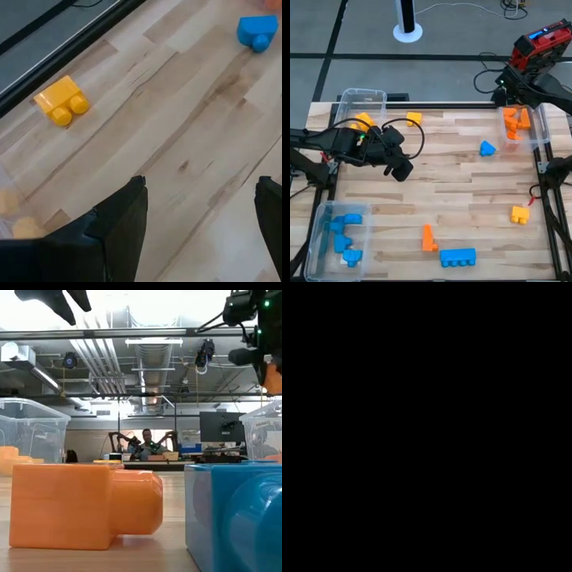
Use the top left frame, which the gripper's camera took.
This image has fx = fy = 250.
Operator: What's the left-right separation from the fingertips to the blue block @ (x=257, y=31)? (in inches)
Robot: 4.8 in right
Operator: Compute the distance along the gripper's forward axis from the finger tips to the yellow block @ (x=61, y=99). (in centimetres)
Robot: approx. 28.8 cm
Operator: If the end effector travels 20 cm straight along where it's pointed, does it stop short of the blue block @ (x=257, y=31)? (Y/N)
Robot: Y
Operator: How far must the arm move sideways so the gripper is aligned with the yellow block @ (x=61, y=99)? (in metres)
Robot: 0.191 m left
